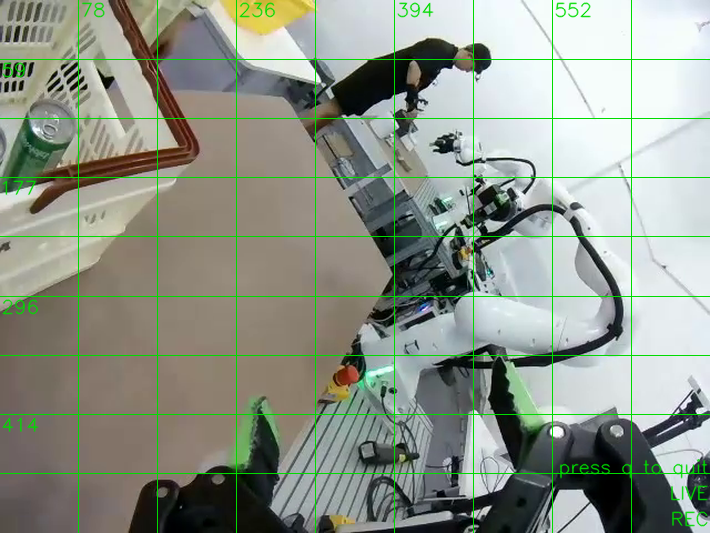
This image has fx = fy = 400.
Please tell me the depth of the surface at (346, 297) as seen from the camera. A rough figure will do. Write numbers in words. eighty-six centimetres
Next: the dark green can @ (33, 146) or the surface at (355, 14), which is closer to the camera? the dark green can @ (33, 146)
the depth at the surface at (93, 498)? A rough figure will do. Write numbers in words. twenty-seven centimetres
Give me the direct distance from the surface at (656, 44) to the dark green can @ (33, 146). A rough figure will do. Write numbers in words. four hundred fifty-eight centimetres
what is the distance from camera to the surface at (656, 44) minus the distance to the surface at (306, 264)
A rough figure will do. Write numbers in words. one hundred ninety-one centimetres
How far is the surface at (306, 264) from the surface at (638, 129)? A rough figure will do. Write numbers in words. three hundred ninety-seven centimetres
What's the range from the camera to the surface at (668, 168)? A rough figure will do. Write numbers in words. three hundred thirteen centimetres
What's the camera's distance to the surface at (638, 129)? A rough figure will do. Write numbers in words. three hundred eleven centimetres
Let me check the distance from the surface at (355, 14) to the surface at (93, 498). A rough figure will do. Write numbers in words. four hundred thirty-five centimetres
